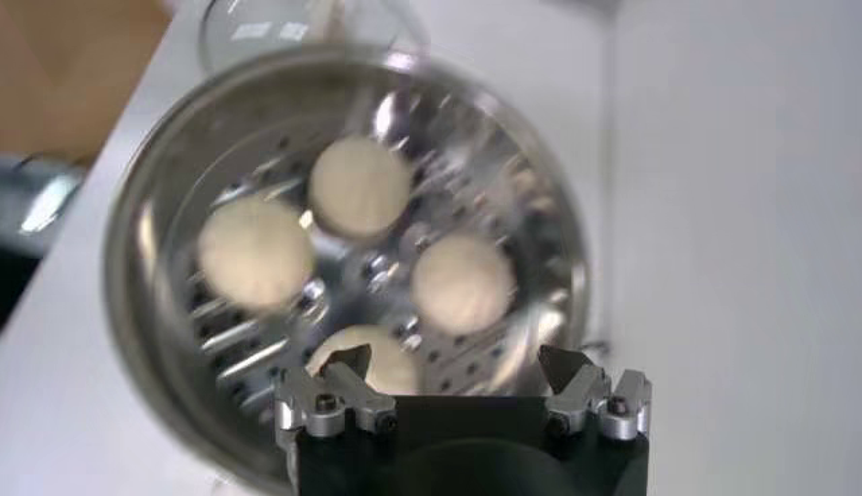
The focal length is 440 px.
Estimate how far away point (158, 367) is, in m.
0.244
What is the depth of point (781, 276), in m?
0.353
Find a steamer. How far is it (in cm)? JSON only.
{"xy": [159, 202], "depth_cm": 28.1}
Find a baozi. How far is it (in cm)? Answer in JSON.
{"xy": [462, 282], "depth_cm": 31.0}
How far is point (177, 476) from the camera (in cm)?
38.7
